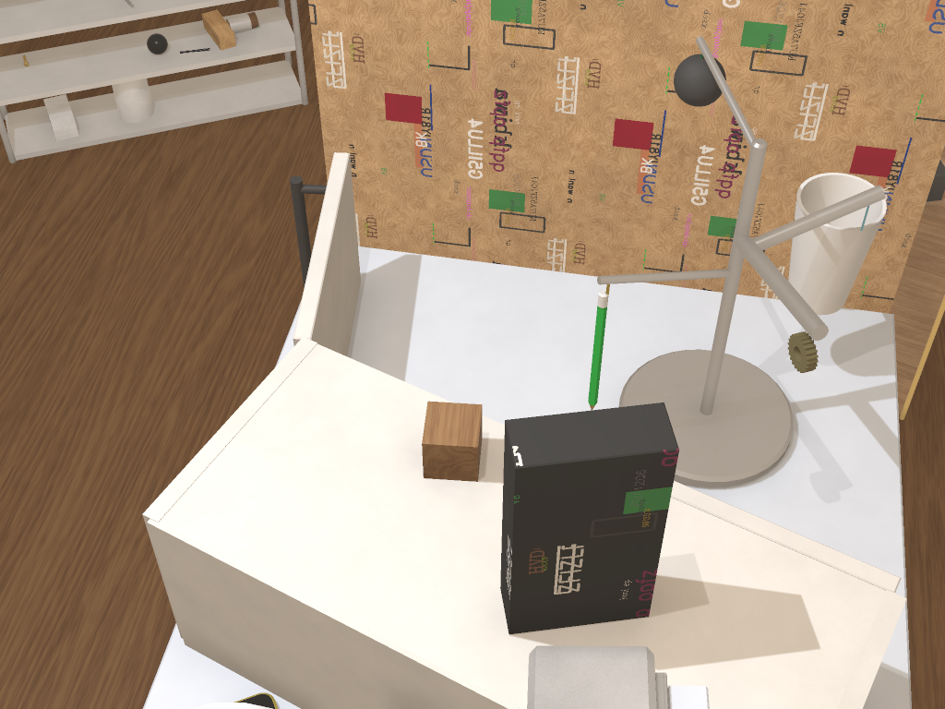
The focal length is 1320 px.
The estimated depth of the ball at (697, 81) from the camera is 0.994 metres.
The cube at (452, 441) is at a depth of 0.887 metres.
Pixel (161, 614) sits 2.000 metres from the camera.
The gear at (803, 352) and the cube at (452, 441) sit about 0.252 metres from each other.
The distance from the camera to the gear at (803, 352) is 0.916 metres.
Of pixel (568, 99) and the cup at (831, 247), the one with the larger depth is pixel (568, 99).
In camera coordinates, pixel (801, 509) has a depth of 1.092 metres.
